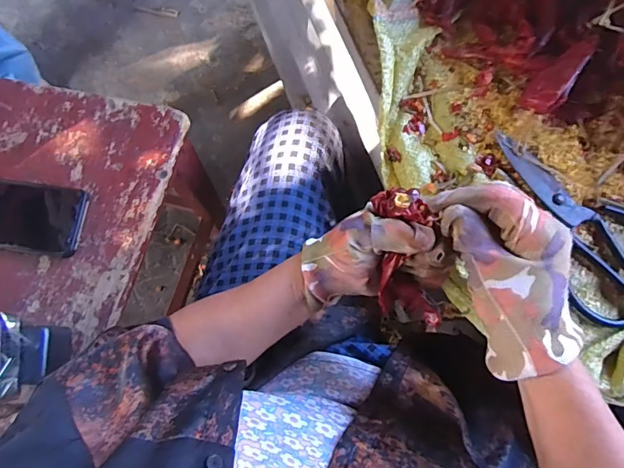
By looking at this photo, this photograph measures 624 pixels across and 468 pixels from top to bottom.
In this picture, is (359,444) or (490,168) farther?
(490,168)

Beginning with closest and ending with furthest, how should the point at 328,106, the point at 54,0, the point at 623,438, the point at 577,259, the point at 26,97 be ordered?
1. the point at 623,438
2. the point at 577,259
3. the point at 26,97
4. the point at 328,106
5. the point at 54,0

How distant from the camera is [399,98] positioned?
428mm

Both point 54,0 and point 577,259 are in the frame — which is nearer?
point 577,259

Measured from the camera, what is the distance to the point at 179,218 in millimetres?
978

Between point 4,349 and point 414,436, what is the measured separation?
348 millimetres

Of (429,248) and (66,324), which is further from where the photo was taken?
(66,324)

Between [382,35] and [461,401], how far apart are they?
0.385 meters

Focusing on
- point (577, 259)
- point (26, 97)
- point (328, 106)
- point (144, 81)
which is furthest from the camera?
point (144, 81)

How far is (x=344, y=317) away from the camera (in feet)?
1.493

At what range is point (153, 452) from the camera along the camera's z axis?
0.776 ft

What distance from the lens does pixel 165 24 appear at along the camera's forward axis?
3.733ft

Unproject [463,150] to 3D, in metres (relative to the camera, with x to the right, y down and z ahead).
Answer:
(0.144, -0.080, 0.413)

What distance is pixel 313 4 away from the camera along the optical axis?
1.868 ft

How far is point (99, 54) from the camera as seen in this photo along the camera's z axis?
3.719ft

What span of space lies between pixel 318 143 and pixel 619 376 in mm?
355

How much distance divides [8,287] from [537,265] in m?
0.496

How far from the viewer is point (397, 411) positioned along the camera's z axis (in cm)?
34.8

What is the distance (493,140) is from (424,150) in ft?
0.203

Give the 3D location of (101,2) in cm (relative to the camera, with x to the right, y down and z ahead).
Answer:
(-63.5, -69.7, 121.6)

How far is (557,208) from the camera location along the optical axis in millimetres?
393

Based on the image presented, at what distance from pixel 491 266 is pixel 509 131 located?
0.199 metres

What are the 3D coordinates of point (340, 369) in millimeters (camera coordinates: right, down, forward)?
(26, 129, 402)
